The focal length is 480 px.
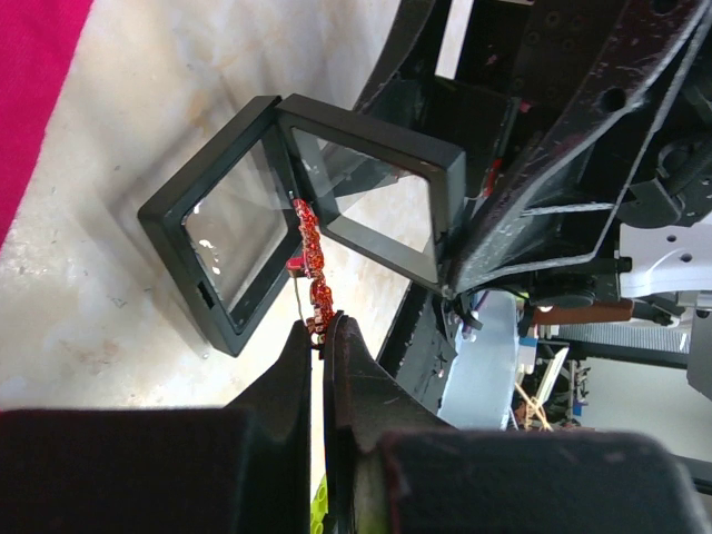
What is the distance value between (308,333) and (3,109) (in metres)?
0.091

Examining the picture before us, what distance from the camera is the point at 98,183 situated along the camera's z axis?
134 mm

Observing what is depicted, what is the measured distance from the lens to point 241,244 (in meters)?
0.173

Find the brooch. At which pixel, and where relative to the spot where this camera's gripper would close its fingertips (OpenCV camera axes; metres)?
[312,268], offset (-0.004, -0.019, -0.010)

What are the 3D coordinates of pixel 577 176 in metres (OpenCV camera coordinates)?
(0.085, -0.035, 0.190)

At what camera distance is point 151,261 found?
153 mm

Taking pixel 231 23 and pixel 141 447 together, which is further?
pixel 231 23

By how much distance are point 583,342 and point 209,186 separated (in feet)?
17.183

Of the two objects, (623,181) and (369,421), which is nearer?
(369,421)

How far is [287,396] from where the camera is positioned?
0.284ft

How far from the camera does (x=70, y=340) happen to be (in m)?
0.129

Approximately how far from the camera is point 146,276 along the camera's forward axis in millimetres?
152

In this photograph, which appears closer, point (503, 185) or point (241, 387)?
point (503, 185)

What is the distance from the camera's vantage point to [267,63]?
0.663ft

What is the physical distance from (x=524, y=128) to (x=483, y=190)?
3.3cm

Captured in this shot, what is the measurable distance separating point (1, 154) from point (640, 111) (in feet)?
0.651

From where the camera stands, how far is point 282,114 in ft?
0.535

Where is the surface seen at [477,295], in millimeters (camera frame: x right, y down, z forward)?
(152, 36, 615)
